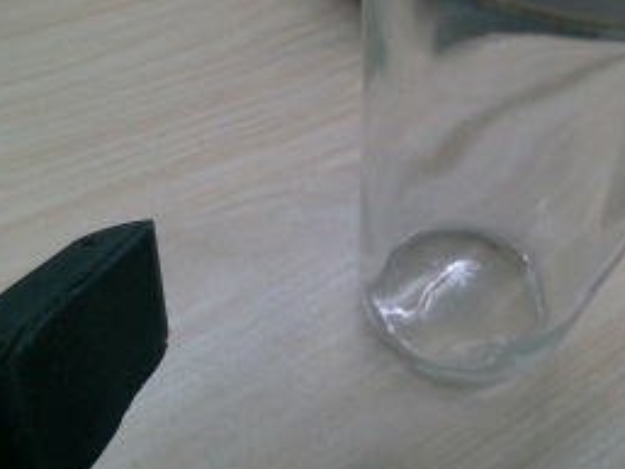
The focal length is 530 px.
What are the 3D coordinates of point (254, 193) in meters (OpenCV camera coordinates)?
(-0.020, -0.015, 0.192)

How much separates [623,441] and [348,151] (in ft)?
0.424

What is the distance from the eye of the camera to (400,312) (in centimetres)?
14.8

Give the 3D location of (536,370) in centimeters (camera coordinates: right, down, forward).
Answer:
(6.5, 3.9, 14.7)

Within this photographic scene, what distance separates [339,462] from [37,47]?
224 millimetres

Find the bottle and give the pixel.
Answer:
(487, 202)

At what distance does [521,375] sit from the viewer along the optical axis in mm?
147

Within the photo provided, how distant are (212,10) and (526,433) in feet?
0.753

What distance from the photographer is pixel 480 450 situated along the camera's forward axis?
0.136 metres

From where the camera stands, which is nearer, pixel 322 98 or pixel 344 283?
pixel 344 283

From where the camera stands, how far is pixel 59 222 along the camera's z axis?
18.9 cm

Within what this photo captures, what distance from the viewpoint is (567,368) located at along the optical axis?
5.78 inches

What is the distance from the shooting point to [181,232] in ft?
0.604

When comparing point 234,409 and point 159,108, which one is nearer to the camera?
point 234,409

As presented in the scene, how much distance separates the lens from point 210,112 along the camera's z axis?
0.713 feet

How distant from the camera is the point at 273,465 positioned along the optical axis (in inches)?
5.47

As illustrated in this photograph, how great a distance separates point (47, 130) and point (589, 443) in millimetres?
217

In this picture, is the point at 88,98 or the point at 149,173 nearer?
the point at 149,173
